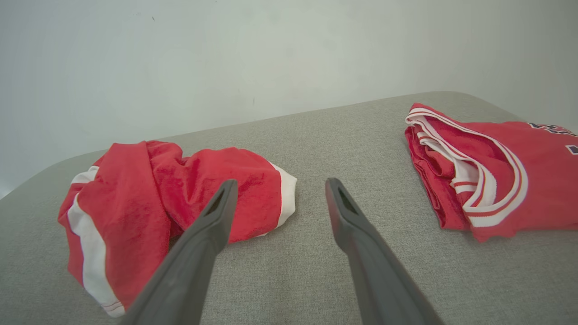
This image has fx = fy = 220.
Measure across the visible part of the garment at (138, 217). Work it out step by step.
Physical size ≈ 19.6 cm
Opposite edges: (69, 256), (253, 153)
Apparent size = √((253 − 69)² + (256 − 153)²) = 211 px
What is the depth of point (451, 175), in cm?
21.2
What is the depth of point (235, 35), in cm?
52.3
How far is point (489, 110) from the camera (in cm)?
34.6
